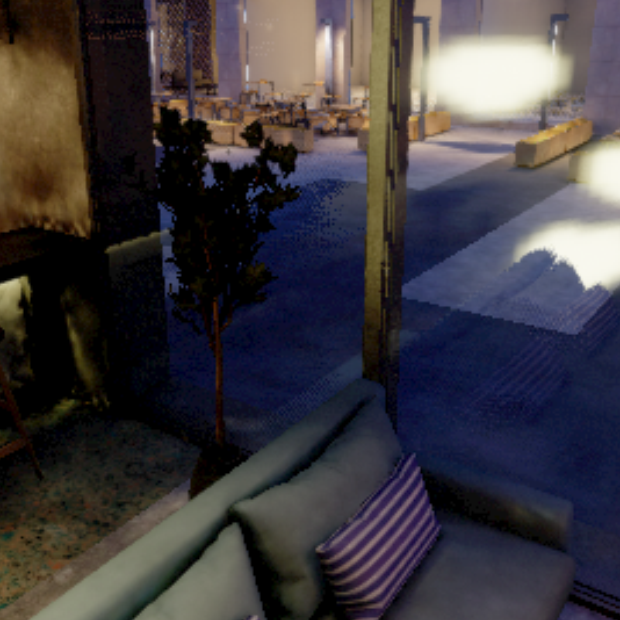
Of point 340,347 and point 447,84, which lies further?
point 447,84

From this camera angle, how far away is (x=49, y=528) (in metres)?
3.86

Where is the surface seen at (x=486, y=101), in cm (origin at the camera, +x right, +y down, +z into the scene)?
(501, -605, 2136)

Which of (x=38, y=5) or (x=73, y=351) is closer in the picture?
(x=38, y=5)

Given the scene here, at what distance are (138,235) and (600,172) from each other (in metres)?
10.7

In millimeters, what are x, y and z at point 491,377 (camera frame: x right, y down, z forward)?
(1511, 550, 6392)

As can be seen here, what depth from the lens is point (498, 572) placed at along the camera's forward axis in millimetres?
2934

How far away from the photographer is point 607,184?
1342cm

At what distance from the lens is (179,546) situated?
2456mm

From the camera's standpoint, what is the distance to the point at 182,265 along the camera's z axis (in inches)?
133

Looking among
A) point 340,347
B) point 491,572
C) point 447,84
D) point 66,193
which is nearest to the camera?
point 491,572

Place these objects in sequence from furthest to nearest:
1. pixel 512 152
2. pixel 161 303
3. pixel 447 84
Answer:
pixel 447 84, pixel 512 152, pixel 161 303

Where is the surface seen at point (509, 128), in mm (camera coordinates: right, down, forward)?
(5291, -4898, 20003)

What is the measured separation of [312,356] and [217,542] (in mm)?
4288

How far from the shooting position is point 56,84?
14.2 ft

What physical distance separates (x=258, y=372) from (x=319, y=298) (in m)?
1.90

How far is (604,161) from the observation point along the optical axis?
1325 cm

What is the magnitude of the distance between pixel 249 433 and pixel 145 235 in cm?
149

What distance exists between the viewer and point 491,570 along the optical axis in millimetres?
2946

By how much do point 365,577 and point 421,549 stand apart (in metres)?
0.35

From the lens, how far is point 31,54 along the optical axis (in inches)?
172

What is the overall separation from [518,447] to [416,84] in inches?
1034

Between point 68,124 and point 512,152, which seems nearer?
point 68,124
